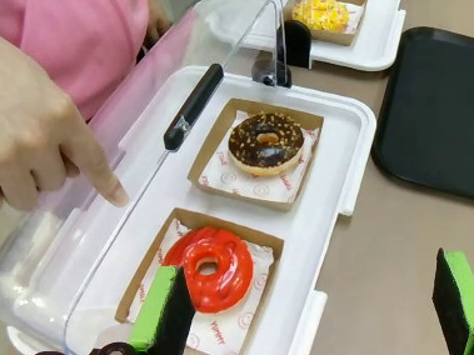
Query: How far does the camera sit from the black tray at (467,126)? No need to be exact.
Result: 61 centimeters
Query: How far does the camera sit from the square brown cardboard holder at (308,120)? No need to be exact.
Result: 59 centimeters
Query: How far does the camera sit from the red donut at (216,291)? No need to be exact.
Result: 42 centimeters
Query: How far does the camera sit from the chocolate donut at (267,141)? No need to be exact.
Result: 56 centimeters
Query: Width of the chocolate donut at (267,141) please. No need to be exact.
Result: 9 centimeters
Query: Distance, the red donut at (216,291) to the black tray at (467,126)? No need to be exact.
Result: 42 centimeters
